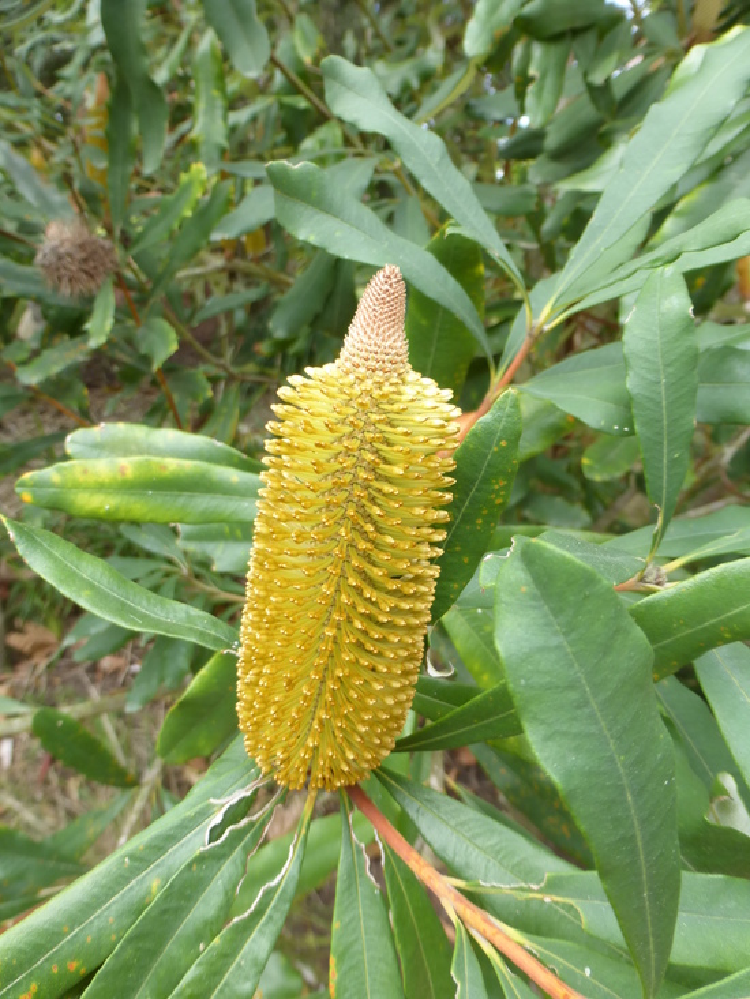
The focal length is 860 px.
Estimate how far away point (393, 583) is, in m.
0.246
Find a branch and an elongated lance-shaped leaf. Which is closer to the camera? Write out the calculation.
Branch: pixel (461, 904), depth: about 24.3 cm
Elongated lance-shaped leaf: pixel (662, 387), depth: about 27.2 cm
Comparison: 24.3 < 27.2
Closer: branch
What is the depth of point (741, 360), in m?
0.318
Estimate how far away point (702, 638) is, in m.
0.222
